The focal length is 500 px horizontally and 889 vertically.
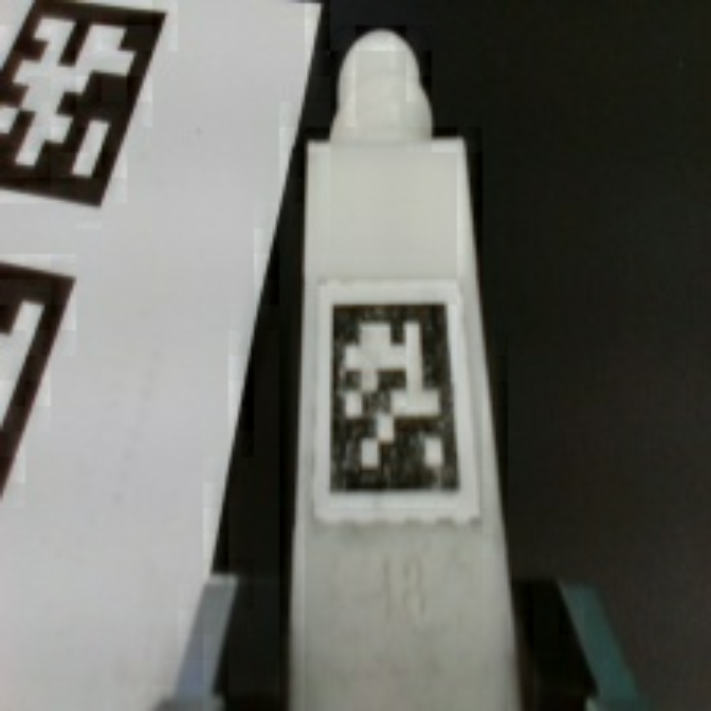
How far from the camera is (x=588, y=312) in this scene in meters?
0.120

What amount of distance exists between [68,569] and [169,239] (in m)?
0.052

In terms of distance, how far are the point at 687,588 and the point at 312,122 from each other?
0.111 m

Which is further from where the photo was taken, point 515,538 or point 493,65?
point 493,65

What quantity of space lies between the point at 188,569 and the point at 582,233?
0.104 metres

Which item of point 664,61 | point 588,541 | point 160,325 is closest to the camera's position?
point 588,541

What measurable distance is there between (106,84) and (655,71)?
0.164 metres

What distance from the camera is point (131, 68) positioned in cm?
15.6

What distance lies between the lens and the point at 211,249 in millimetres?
131

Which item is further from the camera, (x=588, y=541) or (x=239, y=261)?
(x=239, y=261)

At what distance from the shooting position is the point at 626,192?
13.2 cm

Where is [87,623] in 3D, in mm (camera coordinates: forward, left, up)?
(101, 55, -31)

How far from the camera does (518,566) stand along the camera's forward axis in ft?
0.332

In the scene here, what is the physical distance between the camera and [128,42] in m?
0.160

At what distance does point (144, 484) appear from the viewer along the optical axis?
0.362 ft

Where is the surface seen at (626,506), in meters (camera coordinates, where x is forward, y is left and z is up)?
(0.105, -0.055, -0.018)

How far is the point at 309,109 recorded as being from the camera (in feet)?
0.481

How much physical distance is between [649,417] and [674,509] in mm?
12

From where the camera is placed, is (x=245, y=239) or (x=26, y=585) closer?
(x=26, y=585)

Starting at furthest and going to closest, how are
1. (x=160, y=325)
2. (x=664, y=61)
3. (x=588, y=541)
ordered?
(x=664, y=61) → (x=160, y=325) → (x=588, y=541)

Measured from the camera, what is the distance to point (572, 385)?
0.375ft

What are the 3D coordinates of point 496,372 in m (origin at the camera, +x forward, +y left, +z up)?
(0.116, -0.031, -0.003)

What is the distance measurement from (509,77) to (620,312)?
0.171 feet
